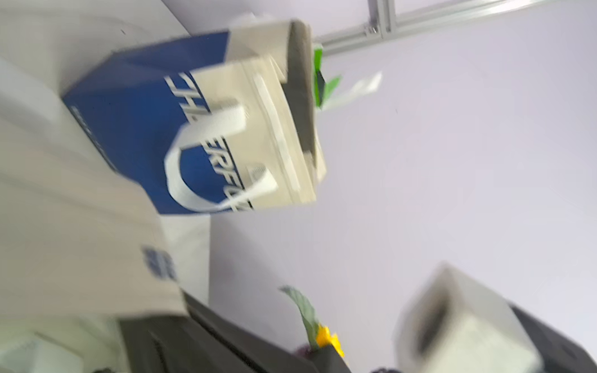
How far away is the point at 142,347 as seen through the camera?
0.134 metres

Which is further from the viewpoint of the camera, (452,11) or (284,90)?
(452,11)

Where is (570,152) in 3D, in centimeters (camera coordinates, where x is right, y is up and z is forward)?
(45.0, 5.4, 70.3)

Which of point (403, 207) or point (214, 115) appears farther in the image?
point (403, 207)

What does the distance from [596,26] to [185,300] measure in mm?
874

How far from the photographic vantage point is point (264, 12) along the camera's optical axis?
75.3cm

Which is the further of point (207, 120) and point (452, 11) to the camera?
point (452, 11)

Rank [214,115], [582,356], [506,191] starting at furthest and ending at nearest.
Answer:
[506,191] → [214,115] → [582,356]

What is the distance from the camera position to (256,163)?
0.439m

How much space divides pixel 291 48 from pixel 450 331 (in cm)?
34.3

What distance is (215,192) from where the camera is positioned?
475mm

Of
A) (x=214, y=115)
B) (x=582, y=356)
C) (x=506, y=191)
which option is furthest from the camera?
(x=506, y=191)

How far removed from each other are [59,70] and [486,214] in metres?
0.701

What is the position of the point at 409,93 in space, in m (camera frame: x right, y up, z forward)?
(0.217, 0.176, 0.797)

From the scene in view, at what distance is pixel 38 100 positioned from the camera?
15.49 inches

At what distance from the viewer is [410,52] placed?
81.5 centimetres

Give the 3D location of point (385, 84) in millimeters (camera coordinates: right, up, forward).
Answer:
(173, 200, 815)

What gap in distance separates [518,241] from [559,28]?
0.374 m

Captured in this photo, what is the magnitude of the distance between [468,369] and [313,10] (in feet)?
2.504

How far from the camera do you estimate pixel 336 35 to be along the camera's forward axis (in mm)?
839

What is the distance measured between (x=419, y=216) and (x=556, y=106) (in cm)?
29.1

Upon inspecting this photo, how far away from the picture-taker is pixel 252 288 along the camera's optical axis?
0.790 meters

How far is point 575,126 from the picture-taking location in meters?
0.710
